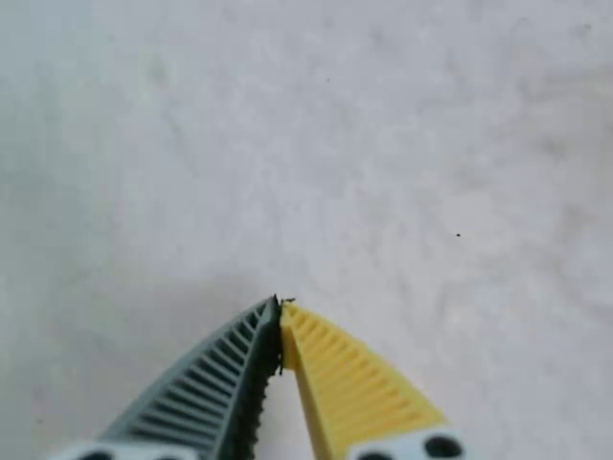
Q: Give me the range from the camera to point (606, 264).
(A) 25 cm
(B) 14 cm
A: (B) 14 cm
Q: Based on this photo, what's the distance between point (32, 274) and point (606, 264)?
(A) 19 cm
(B) 92 cm
(C) 33 cm
(D) 55 cm
A: (A) 19 cm
Q: Distance between point (543, 165) and point (442, 185) please
(A) 2 cm
(B) 4 cm
A: (B) 4 cm
Q: Does point (439, 62) sit beyond the 37 cm mark from the camera?
(A) Yes
(B) No
A: (B) No
Q: How far from point (457, 297) is point (439, 62)?
(A) 13 cm
(B) 9 cm
A: (B) 9 cm
